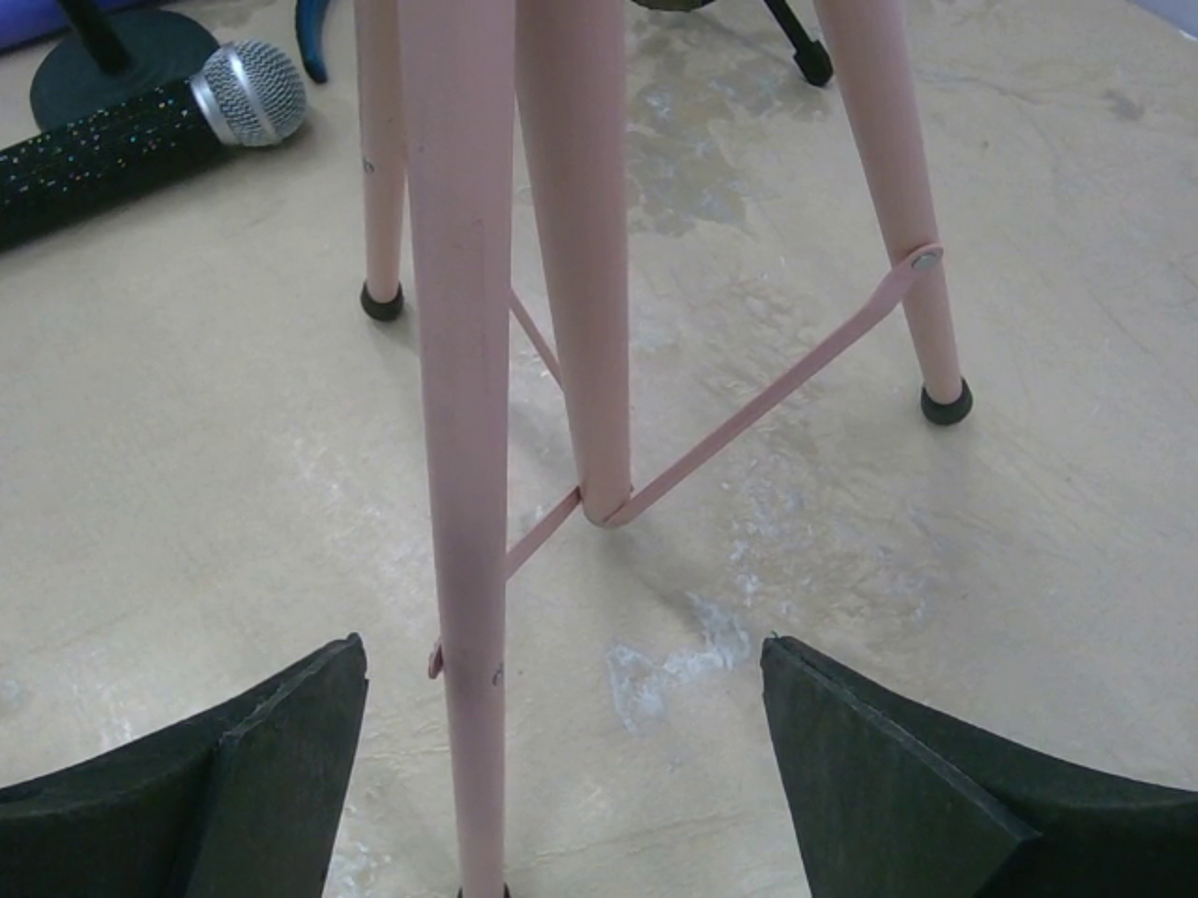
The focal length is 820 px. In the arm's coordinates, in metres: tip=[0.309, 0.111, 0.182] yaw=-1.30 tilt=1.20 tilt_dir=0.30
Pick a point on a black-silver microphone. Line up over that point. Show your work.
Black-silver microphone: at (139, 144)
Spot straight below the gripper: (598, 764)
Error right in the picture ≈ -0.221 m
Error up in the picture ≈ 0.291 m
Picture right, in the arm's axes = (cos(yaw), sin(yaw)) = (cos(-1.30), sin(-1.30)) = (0.267, -0.964)
Picture up, in the arm's axes = (-sin(yaw), cos(yaw)) = (0.964, 0.267)
Move = error right × picture right + error up × picture up = -0.221 × (0.267, -0.964) + 0.291 × (0.964, 0.267) = (0.222, 0.291) m
Goal = tip + move = (0.309, 0.111) + (0.222, 0.291) = (0.531, 0.402) m
Distance to move = √(0.222² + 0.291²) = 0.366 m
Lined up before moving (within 0.02 m)? 0.366 ≥ 0.02, so no
